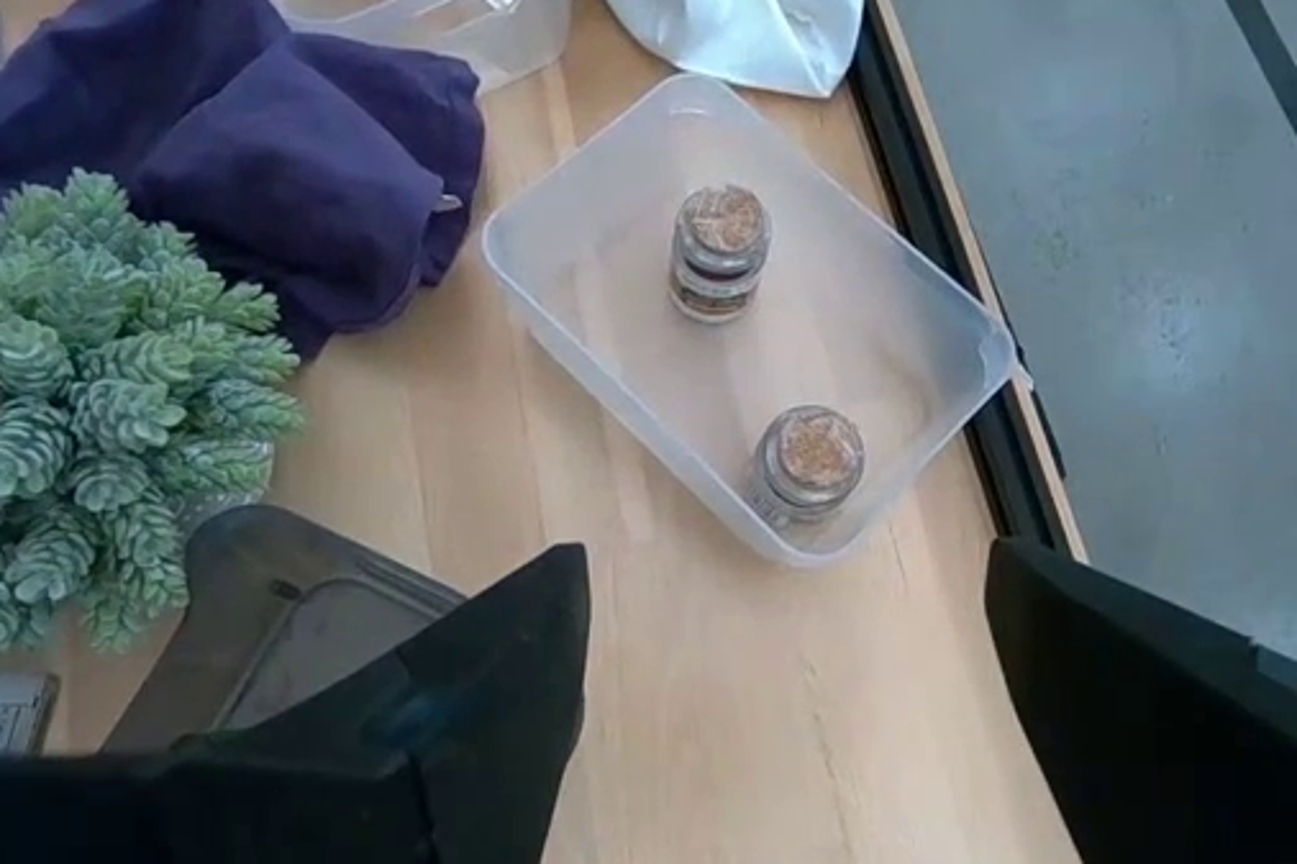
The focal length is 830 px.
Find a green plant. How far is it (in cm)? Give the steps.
Location: (83, 365)
Opposite edges: (92, 175), (92, 642)
Span in the image = 642 - 175 = 467 px
True span: about 14.9 cm
Distance = focal length * true span / span in the image = 830 * 14.9 / 467 = 26.5 cm
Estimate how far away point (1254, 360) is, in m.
1.355
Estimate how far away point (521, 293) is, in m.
0.326
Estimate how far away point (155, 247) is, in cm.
28.0
